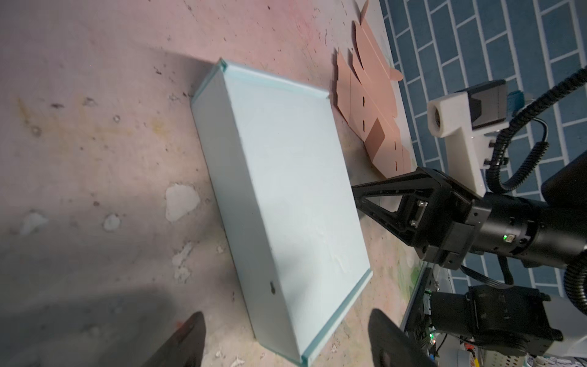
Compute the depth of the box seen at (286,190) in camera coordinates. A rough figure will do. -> 12 cm
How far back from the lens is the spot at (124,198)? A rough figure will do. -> 10 cm
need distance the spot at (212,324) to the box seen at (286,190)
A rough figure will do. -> 8 cm
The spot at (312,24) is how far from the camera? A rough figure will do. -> 26 cm
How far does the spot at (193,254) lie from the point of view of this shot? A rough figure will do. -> 12 cm
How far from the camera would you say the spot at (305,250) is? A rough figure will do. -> 12 cm
